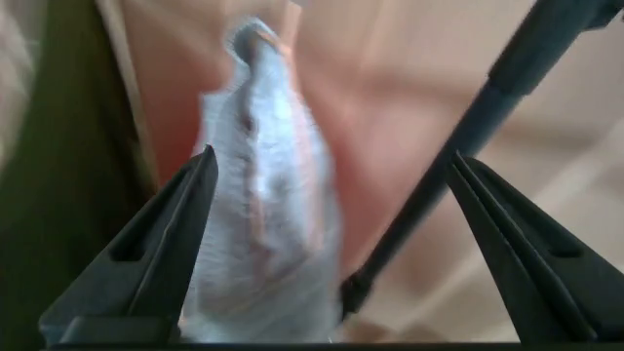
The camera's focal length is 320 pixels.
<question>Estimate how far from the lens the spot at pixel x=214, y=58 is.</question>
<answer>38.3 centimetres.</answer>
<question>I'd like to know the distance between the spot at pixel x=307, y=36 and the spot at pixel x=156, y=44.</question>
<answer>18.1 centimetres.</answer>
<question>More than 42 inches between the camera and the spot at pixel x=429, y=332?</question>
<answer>No.</answer>
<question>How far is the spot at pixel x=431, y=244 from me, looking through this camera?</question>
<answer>56.2 centimetres.</answer>
